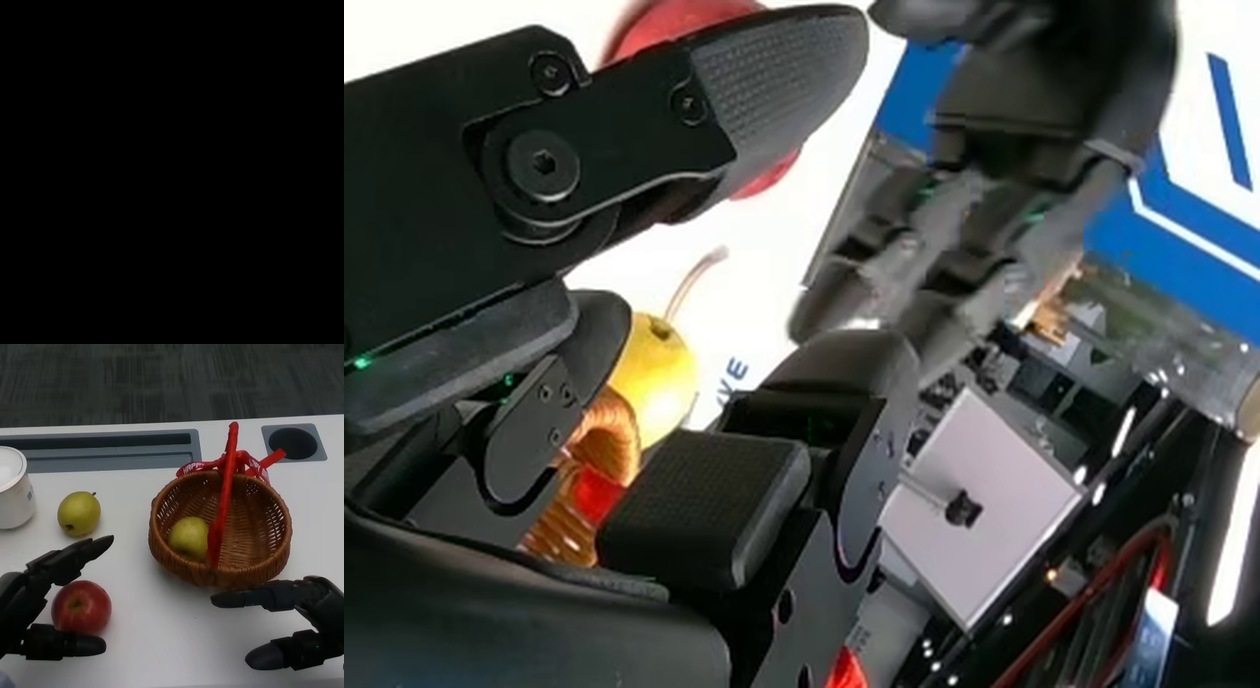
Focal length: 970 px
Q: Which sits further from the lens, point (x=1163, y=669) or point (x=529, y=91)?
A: Point (x=1163, y=669), I'd say.
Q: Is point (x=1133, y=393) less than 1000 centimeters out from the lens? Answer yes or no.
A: Yes
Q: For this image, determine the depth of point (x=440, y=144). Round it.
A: It's about 8 centimeters away.
